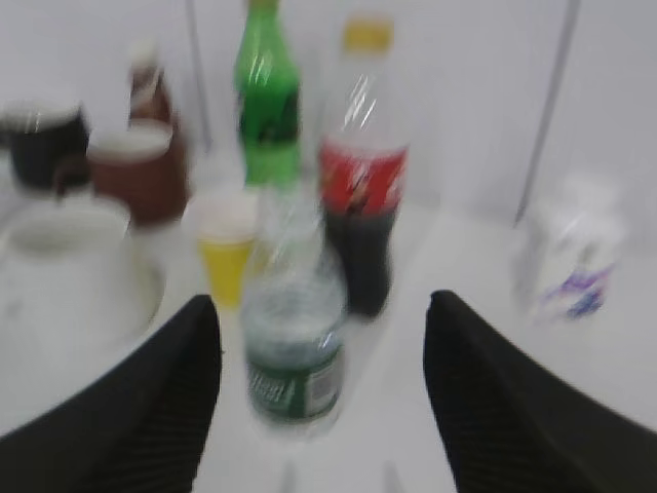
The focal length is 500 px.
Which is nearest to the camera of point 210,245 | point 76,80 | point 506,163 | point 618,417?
point 618,417

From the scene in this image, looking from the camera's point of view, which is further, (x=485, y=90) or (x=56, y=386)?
(x=485, y=90)

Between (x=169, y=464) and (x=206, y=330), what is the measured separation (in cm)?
2.8

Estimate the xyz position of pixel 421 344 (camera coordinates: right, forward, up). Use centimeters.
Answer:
(5.5, 30.7, -7.1)

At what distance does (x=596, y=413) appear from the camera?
0.072m

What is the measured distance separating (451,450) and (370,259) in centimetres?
22.9

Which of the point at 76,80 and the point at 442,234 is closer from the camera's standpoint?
the point at 442,234

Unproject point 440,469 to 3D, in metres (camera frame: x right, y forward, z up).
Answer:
(0.053, 0.243, -0.116)

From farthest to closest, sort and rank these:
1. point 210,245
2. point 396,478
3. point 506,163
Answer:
point 506,163 > point 210,245 > point 396,478

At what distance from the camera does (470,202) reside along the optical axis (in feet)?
1.639

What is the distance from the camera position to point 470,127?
0.468 m

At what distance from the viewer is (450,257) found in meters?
0.382

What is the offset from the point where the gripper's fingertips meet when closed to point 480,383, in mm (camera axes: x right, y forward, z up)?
(27, -34, -1)

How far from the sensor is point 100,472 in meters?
0.059

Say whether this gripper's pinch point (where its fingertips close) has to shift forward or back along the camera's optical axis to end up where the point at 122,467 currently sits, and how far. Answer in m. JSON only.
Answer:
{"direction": "back", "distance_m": 0.055}

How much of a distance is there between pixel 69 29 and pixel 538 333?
0.610 metres

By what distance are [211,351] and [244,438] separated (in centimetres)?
16.8

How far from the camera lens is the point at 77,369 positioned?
0.304 m

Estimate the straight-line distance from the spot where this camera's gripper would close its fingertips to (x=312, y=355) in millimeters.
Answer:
99

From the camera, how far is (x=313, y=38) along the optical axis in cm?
48.7

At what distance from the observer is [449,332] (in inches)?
4.02

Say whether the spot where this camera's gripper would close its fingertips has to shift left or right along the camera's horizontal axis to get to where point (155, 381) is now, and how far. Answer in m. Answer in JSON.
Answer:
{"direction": "left", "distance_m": 0.027}

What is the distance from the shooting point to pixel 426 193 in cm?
50.8

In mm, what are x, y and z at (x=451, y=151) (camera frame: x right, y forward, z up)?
(116, 486, 73)

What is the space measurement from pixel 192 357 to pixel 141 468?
0.088 feet

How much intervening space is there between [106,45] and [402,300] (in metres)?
0.486
